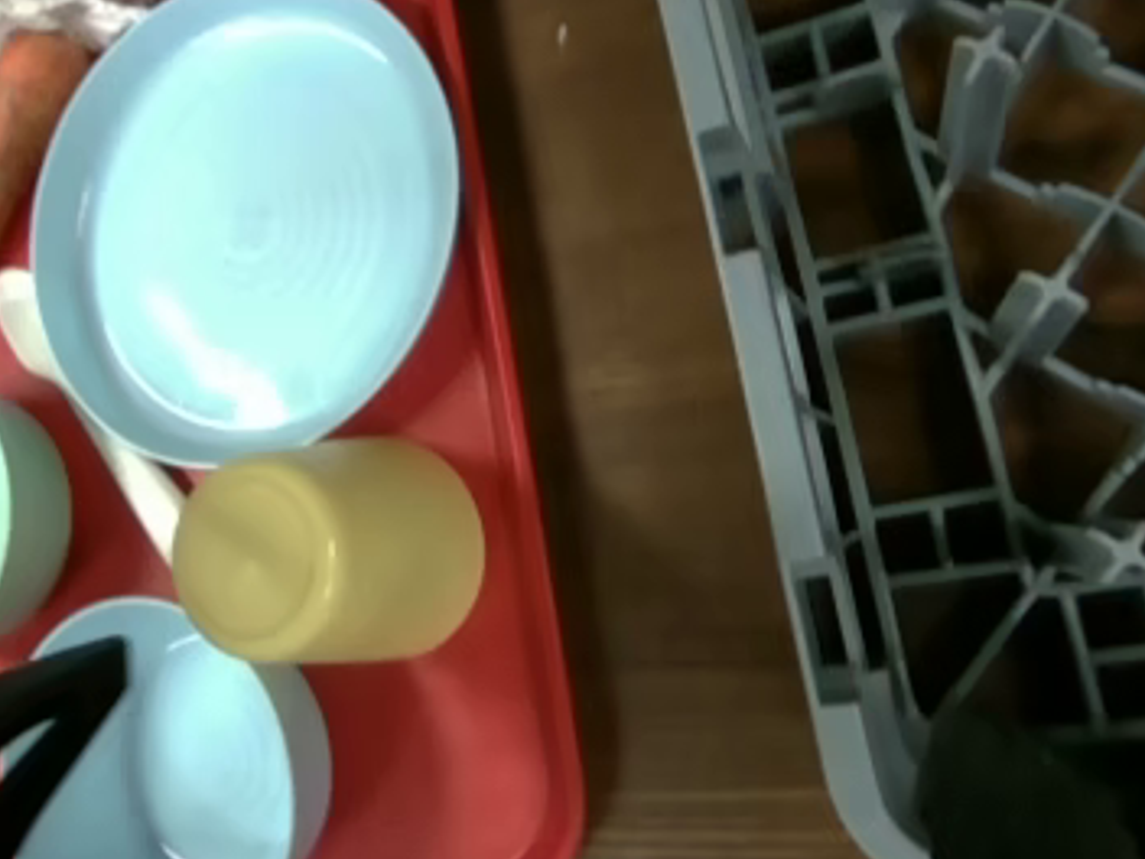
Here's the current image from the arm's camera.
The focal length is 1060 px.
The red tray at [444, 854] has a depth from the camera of 13.5 in.
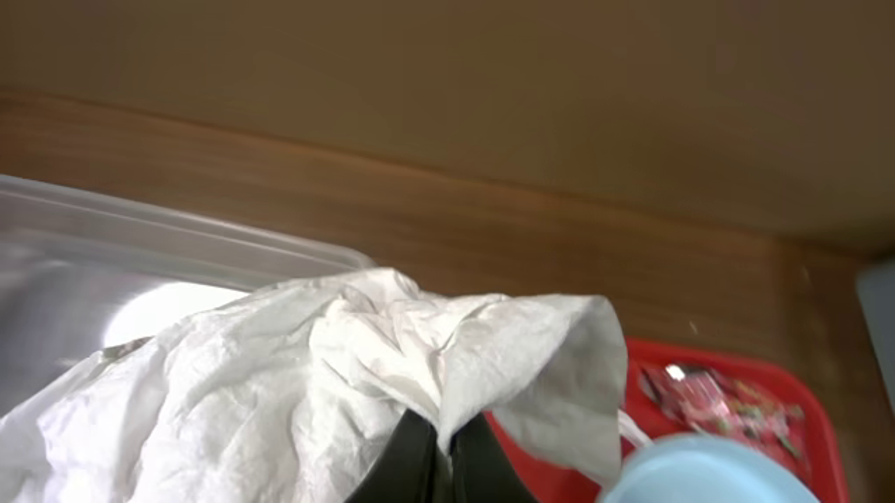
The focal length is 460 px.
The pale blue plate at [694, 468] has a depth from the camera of 12.8 in.
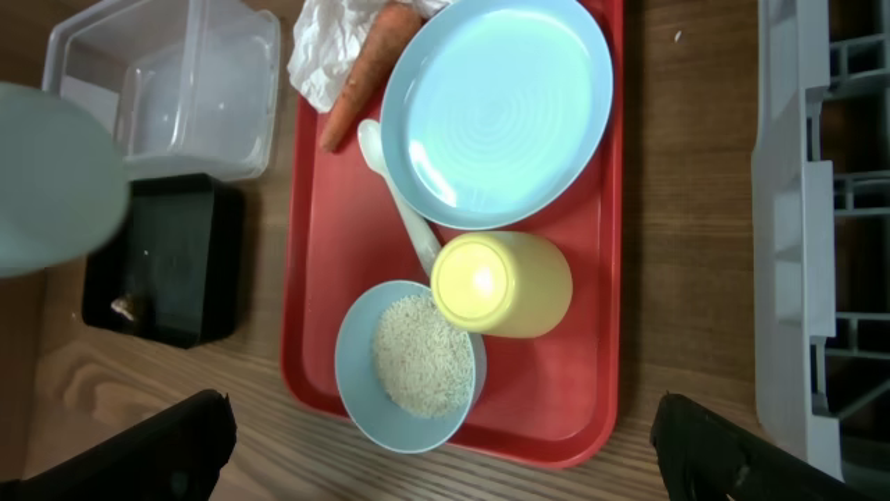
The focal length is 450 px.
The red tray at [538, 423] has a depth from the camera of 12.3 in.
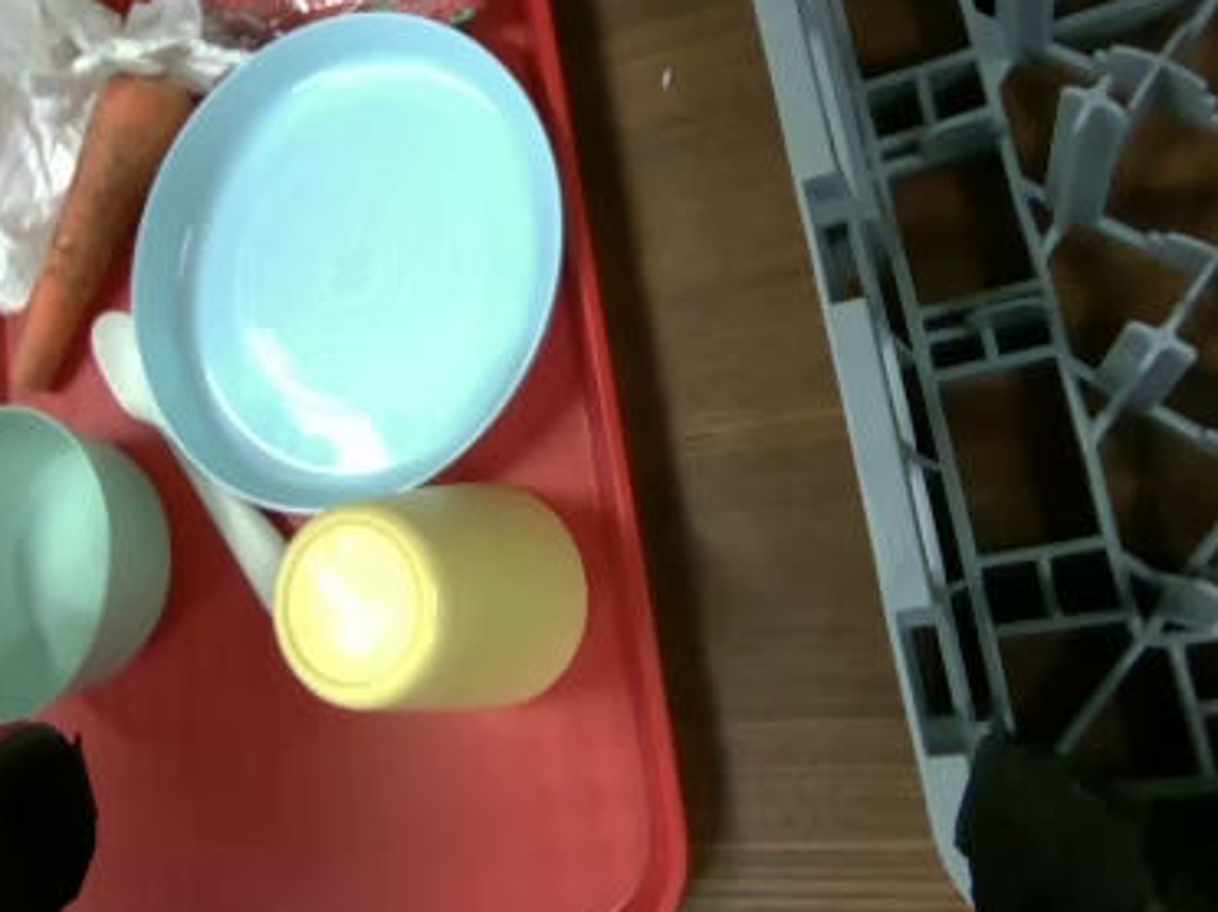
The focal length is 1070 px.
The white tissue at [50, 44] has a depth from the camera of 16.8 in.
